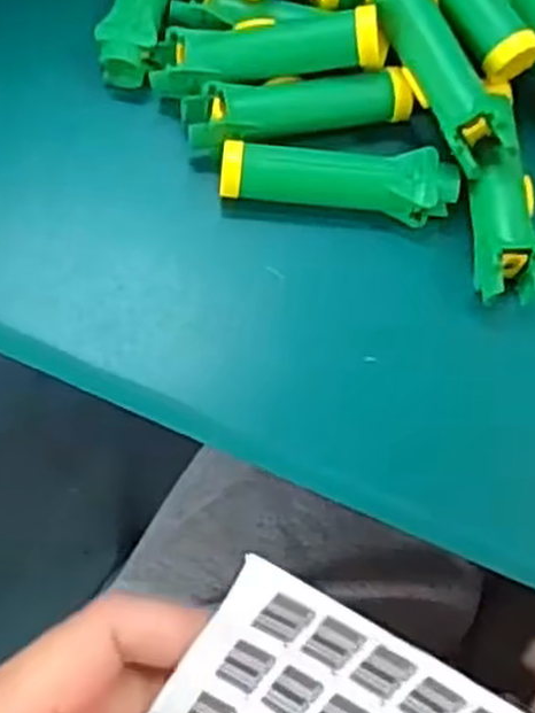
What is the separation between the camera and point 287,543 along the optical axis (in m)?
0.418

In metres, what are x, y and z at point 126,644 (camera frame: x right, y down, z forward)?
(-0.035, 0.071, 0.225)

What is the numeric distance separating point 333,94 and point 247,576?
18.7 centimetres

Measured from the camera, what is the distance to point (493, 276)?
0.314 m

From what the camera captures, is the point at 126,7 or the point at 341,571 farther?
the point at 341,571

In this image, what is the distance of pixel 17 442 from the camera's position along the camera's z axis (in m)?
1.024

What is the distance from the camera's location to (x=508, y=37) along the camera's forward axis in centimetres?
31.8

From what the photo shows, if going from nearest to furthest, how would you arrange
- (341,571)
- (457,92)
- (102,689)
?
(102,689)
(457,92)
(341,571)

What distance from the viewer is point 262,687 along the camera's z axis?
0.225 m

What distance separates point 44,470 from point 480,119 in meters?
0.814

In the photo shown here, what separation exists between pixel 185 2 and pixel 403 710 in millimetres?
249

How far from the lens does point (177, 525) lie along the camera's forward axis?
17.27 inches

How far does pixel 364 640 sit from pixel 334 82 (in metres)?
0.201

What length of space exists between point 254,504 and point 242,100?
189mm

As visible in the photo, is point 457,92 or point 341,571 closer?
point 457,92

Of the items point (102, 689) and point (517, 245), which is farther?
point (517, 245)

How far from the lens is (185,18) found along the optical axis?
33.8 centimetres

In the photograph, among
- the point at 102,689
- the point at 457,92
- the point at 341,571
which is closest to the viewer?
the point at 102,689

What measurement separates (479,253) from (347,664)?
16.1 cm

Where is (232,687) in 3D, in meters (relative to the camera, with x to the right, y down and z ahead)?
(-0.009, 0.081, 0.227)

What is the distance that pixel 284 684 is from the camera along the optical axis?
0.224 m

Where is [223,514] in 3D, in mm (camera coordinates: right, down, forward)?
(-21, 74, 428)

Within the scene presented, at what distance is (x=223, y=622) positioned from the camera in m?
0.218
